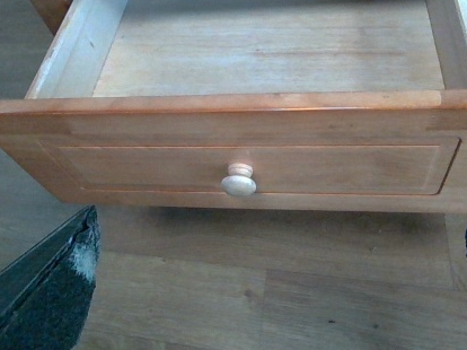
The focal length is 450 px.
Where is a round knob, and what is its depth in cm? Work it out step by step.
Position in the image: (238, 184)
Edges: (238, 164), (238, 195)
Span in pixels = 195 - 164 = 31 px
True span: about 2.3 cm
Depth = focal length * true span / span in pixels = 450 * 2.3 / 31 = 33.4 cm
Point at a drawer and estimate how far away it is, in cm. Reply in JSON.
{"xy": [313, 76], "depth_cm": 41.7}
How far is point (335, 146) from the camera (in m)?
0.290
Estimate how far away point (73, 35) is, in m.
0.415
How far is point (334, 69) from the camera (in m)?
0.417
